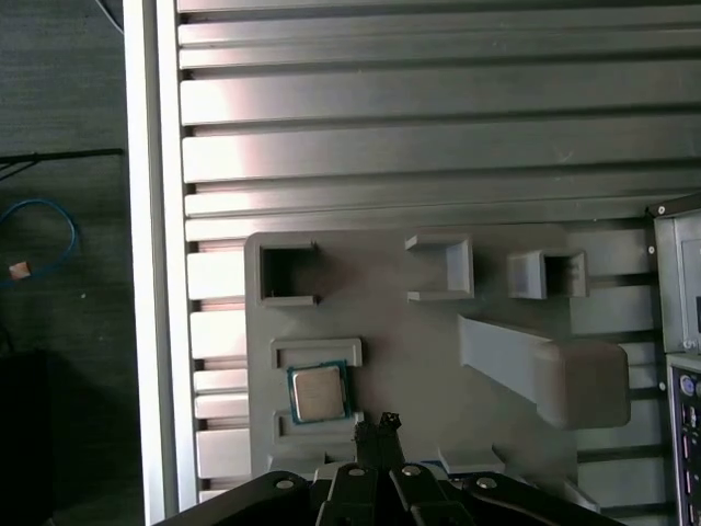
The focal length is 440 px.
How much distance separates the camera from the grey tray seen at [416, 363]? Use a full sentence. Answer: The camera is separated from the grey tray seen at [416, 363] by 28.9 centimetres.
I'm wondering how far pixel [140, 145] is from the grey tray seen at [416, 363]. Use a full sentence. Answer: The grey tray seen at [416, 363] and pixel [140, 145] sit about 24.0 centimetres from each other.
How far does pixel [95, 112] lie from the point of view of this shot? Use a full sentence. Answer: Pixel [95, 112] lies at roughly 116.5 centimetres from the camera.
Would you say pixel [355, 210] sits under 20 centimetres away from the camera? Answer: no
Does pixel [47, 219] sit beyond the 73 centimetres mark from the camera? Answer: yes
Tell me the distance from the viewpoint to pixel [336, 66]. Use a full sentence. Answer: From where the picture was taken, pixel [336, 66] is about 30.2 centimetres away.
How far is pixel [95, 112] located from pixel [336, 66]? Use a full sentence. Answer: The segment joining pixel [95, 112] and pixel [336, 66] has a length of 113.4 centimetres.
